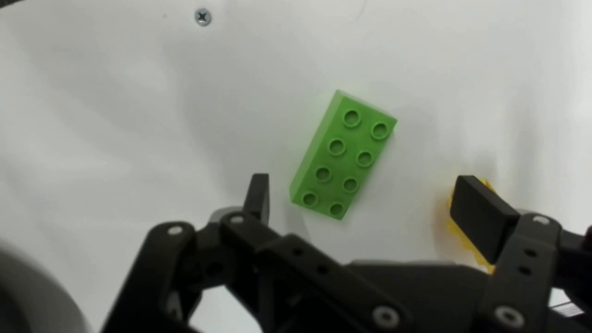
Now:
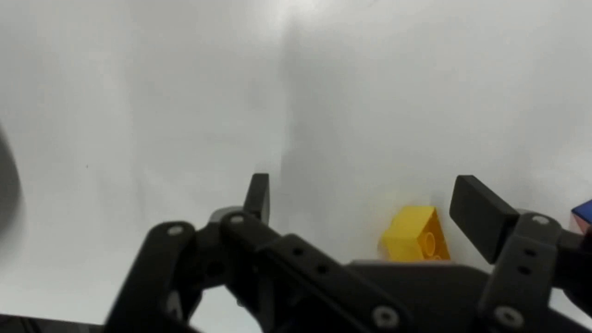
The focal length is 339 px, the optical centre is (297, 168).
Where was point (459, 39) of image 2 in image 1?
[451, 18]
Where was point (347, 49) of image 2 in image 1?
[348, 69]
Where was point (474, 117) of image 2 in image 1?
[489, 83]
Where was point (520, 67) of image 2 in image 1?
[517, 22]
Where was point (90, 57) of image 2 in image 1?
[105, 170]
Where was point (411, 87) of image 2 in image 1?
[421, 79]
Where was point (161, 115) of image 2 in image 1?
[192, 197]
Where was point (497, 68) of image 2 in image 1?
[496, 31]
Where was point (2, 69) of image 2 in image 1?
[23, 214]
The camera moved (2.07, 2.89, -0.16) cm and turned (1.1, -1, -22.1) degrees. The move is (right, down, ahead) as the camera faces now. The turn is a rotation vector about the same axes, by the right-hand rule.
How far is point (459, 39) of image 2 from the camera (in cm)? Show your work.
In image 1: (451, 18)
Lens distortion: small
Corrected for the turn = (451, 18) rotated by (-1.1, 1, 22.1) degrees = (501, 94)
Shift in y = 94 - 39 = 55 px
Pixels from centre = 94 - 168 = -74 px
Depth = (focal length · move down - pixels from centre · move ahead) / shift = (339 · 2.89 - (-74) · (-0.16)) / 55 = (979.71 - 11.84) / 55 = 967.87 / 55 = 17.6 cm
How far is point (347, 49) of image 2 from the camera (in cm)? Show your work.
In image 1: (348, 69)
Lens distortion: small
Corrected for the turn = (348, 69) rotated by (-1.1, 1, 22.1) degrees = (386, 103)
Shift in y = 103 - 49 = 54 px
Pixels from centre = 103 - 168 = -65 px
Depth = (focal length · move down - pixels from centre · move ahead) / shift = (339 · 2.89 - (-65) · (-0.16)) / 54 = (979.71 - 10.4) / 54 = 969.31 / 54 = 18.0 cm
